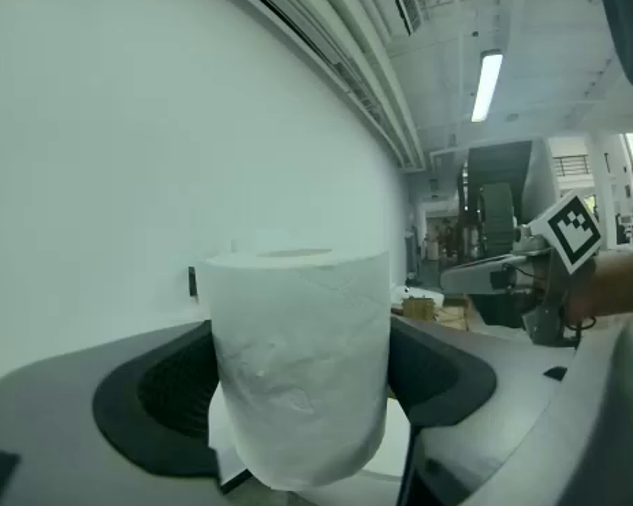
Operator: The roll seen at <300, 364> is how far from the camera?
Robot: 80 millimetres
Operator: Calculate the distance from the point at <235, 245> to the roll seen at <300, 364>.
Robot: 776 millimetres
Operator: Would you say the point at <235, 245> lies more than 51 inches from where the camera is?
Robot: no
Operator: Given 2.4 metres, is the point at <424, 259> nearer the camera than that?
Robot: no
